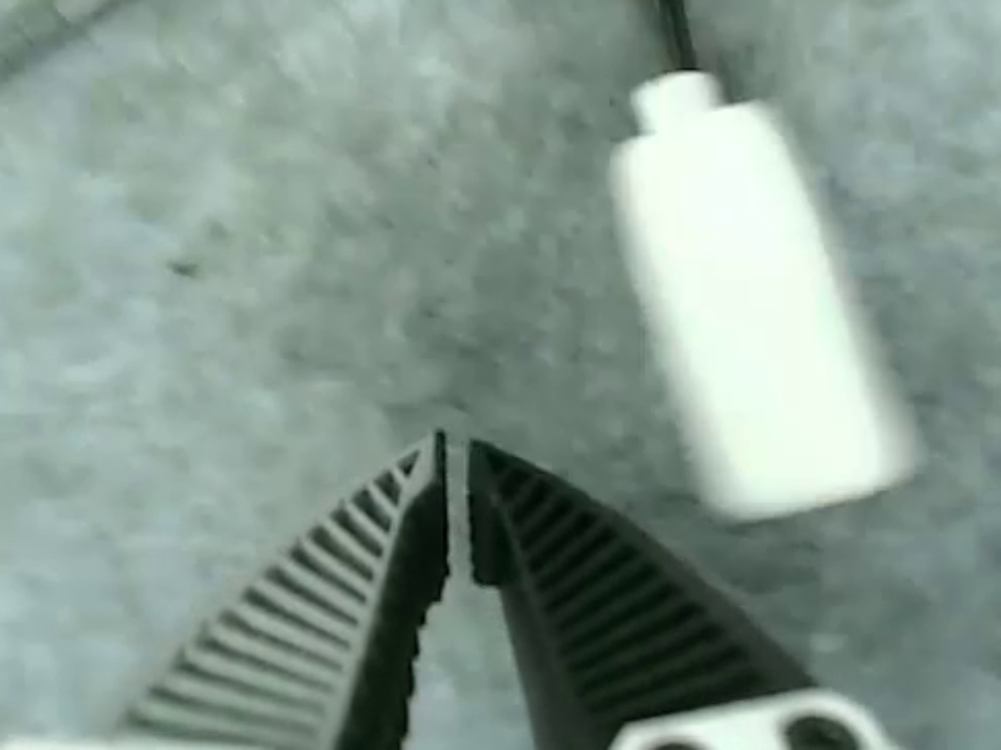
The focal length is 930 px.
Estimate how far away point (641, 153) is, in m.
0.124
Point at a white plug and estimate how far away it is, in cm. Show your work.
Position in the image: (796, 423)
Edge pixels: (684, 72), (821, 506)
Size in the image = √((821 − 684)² + (506 − 72)²) = 455 px
Actual size ≈ 5.9 cm
Depth = focal length × actual size / size in the image = 930 × 5.9 / 455 = 12.1 cm
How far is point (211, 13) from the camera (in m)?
0.139
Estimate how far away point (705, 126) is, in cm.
12.1
